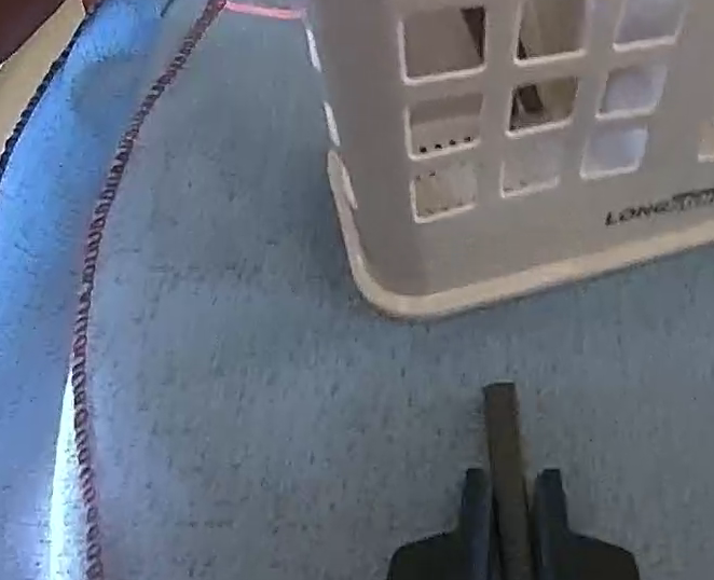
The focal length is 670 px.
Which one is more in the foreground, the black chopstick at (503, 426) or pixel (10, 187)?
A: pixel (10, 187)
B: the black chopstick at (503, 426)
Answer:
B
Which one is more in the foreground, pixel (677, 173) or pixel (620, 565)?
A: pixel (677, 173)
B: pixel (620, 565)
Answer:
B
Where along the depth axis is the round tabletop at (268, 459), counting from the camera? Round it.
Answer:
5 inches
Please tell me the depth of the blue cloth at (215, 388) as seen from the camera.
A: 9 inches
B: 14 inches
C: 5 inches
Answer:
C
Determine the distance from pixel (503, 451) to the round tabletop at (268, 459). Round it.
Answer:
2 inches
